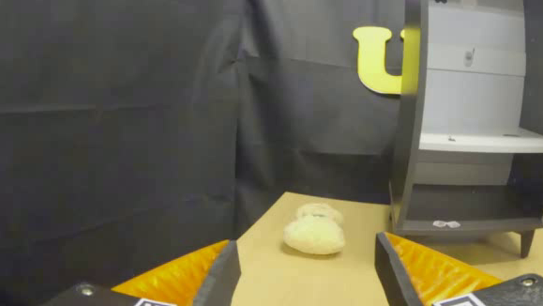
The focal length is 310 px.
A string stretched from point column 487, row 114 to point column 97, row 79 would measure 0.68 meters.
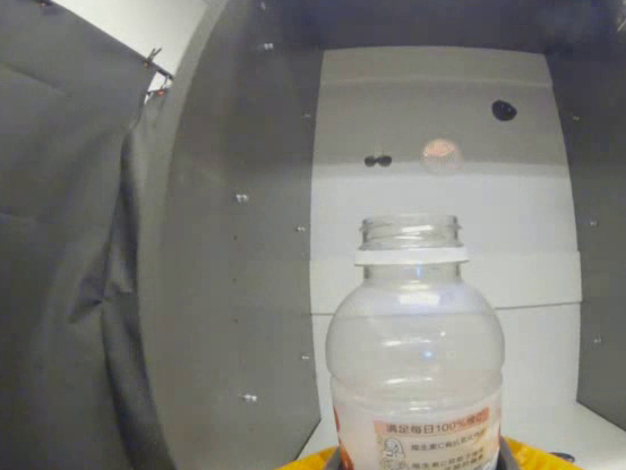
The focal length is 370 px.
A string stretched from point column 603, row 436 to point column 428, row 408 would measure 0.36 meters.
